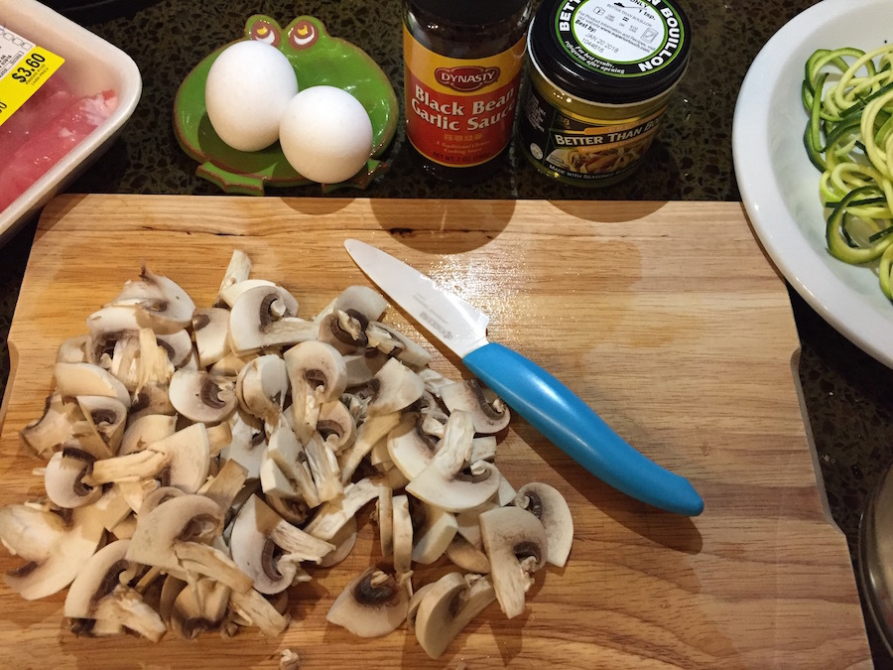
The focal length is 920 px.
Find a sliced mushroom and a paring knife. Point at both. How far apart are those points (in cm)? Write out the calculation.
Sliced mushroom: at (186, 541), depth ≈ 35.7 cm
Paring knife: at (526, 385), depth ≈ 39.1 cm
Gap across the image ≈ 14.7 cm
Depth gap = 39.1 - 35.7 = 3.4 cm
Straight-line distance = sqrt(gap across the image^2 + depth gap^2) = sqrt(14.7^2 + 3.4^2) = 15.1 cm
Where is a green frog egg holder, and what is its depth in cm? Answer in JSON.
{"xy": [309, 71], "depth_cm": 48.6}
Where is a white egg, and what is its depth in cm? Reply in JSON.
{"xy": [249, 93], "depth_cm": 43.7}
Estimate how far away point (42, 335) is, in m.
0.425
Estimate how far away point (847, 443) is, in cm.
42.8
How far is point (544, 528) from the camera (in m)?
0.384
